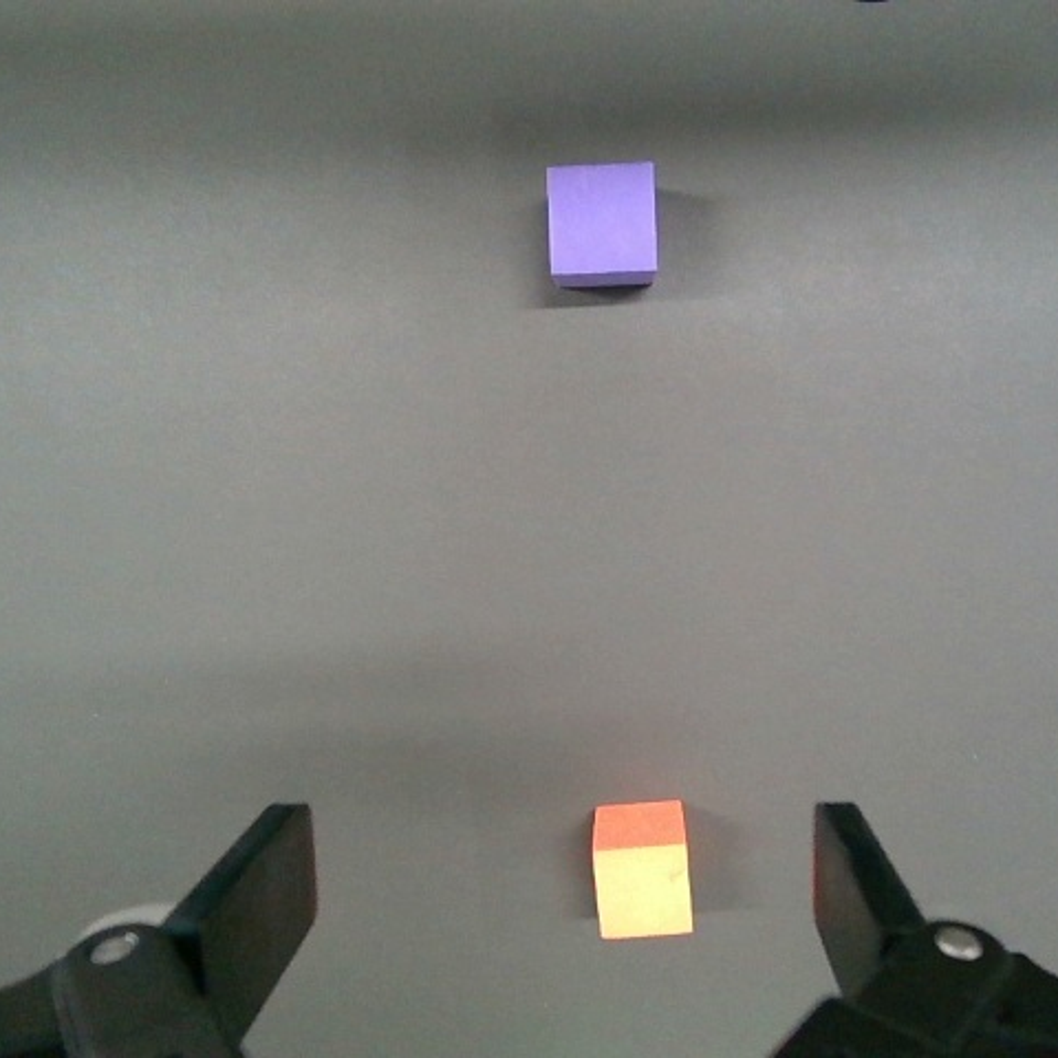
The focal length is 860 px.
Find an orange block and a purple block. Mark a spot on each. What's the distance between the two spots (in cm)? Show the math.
Orange block: pixel (642, 869), depth ≈ 53.7 cm
Purple block: pixel (602, 219), depth ≈ 48.8 cm
Difference in the image plane ≈ 39.3 cm
Depth difference = 53.7 - 48.8 = 4.9 cm
Straight-line distance = sqrt(difference in the image plane^2 + depth difference^2) = sqrt(39.3^2 + 4.9^2) = 39.6 cm
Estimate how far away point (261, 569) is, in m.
0.58
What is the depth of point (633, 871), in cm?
53.7
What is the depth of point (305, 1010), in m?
0.63
